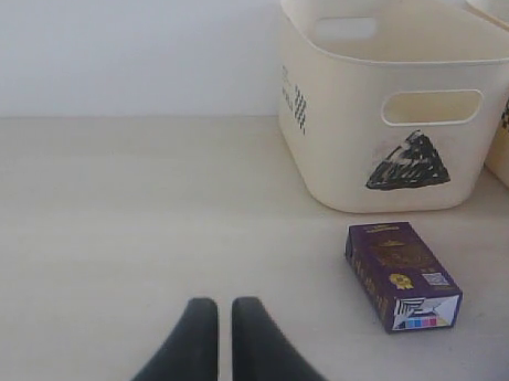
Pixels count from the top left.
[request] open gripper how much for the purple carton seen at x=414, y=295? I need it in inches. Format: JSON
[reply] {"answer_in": 2.1}
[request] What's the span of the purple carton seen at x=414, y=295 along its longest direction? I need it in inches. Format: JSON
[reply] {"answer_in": 3.6}
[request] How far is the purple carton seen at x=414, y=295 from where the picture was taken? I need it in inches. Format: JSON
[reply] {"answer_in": 13.9}
